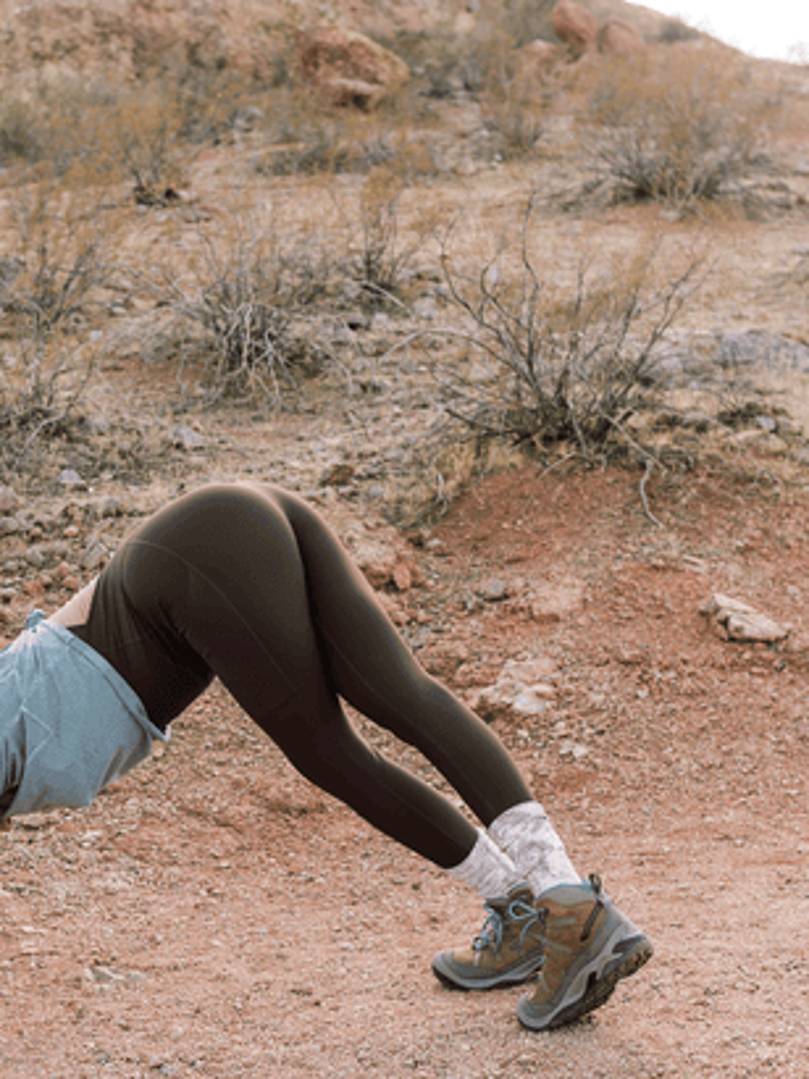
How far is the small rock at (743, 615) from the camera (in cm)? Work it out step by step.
Opposite edges: (706, 601), (782, 639)
Real size ≈ 28.9 cm
Size in the image = √((782 − 706)² + (639 − 601)²) = 85 px
Focal length ≈ 1310 px
Depth = focal length × real size / size in the image = 1310 × 28.9 / 85 = 445.4 cm
